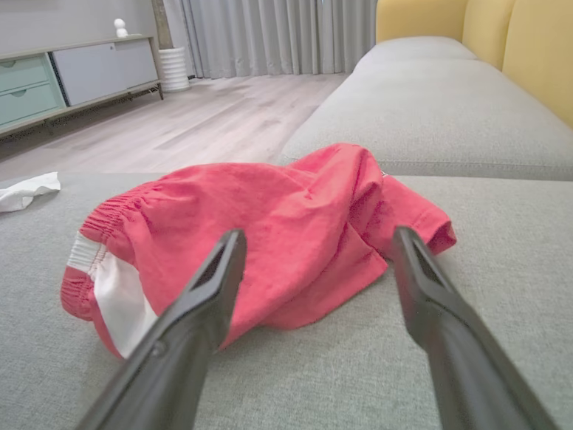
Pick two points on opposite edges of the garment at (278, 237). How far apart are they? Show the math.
True size: about 23.5 cm
Edges: (60, 294), (426, 200)
Apparent size = sqrt((426 - 60)^2 + (294 - 200)^2) = 378 px
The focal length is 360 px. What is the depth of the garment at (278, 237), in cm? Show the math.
Depth = focal length * true size / apparent size = 360 * 23.5 / 378 = 22.4 cm
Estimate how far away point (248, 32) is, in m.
3.62
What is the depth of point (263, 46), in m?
3.64
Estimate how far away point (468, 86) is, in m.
0.91
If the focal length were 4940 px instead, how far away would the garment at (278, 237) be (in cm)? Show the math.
Depth = focal length * true size / apparent size = 4940 * 23.5 / 378 = 307.1 cm
